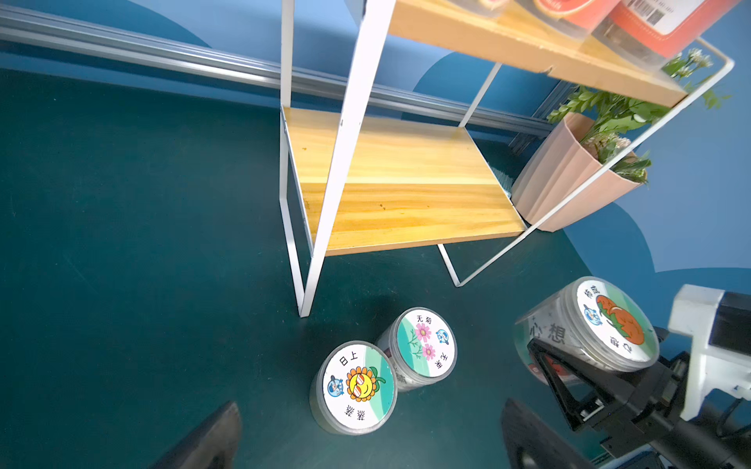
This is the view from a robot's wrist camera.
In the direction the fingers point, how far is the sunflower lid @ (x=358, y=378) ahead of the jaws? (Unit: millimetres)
118 mm
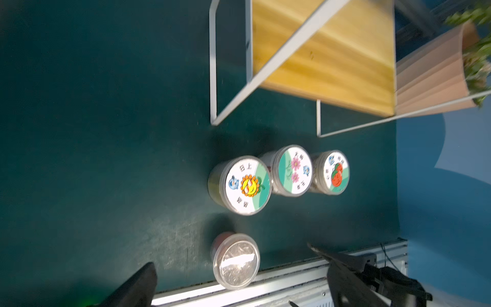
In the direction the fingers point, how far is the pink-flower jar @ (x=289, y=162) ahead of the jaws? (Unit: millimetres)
200 mm
